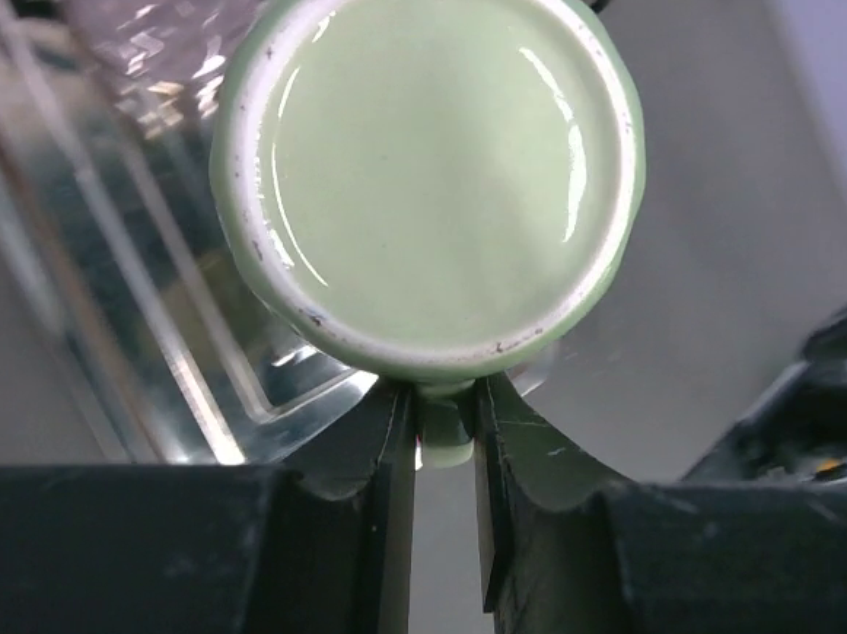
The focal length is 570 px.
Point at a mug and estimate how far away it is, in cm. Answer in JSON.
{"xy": [429, 156], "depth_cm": 9.5}
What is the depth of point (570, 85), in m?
0.096
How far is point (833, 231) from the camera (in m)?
0.636
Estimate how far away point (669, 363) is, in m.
0.465
